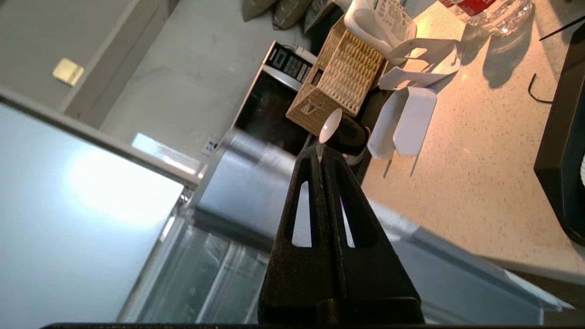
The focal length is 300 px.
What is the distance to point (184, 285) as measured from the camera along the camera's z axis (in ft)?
2.494

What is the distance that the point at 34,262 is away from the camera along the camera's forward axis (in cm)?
61.9

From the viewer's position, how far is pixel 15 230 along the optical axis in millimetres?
613

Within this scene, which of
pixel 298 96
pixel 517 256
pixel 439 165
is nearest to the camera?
pixel 517 256

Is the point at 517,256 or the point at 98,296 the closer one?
the point at 517,256

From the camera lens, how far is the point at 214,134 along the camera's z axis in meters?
1.450

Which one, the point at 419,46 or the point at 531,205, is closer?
the point at 531,205

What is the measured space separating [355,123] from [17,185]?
744 mm

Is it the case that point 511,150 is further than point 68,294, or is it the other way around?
point 68,294

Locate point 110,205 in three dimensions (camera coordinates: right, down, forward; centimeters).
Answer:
(-40.8, 9.2, 66.5)

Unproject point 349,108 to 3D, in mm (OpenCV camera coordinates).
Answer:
(159, -160, 845)

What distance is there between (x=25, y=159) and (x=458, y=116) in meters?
0.856

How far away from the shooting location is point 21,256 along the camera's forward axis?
613mm

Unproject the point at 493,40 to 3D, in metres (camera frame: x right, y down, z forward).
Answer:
(0.347, -0.214, 0.511)

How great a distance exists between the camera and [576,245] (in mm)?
279

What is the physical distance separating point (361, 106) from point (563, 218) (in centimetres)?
62.7

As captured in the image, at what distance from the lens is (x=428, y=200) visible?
0.480 metres

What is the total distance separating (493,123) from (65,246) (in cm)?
84.1

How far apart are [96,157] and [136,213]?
0.499 ft

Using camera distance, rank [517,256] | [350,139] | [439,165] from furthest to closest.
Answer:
[350,139], [439,165], [517,256]

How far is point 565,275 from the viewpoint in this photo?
0.274 metres

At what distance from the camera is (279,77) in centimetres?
108.7

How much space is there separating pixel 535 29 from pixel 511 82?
0.090 m
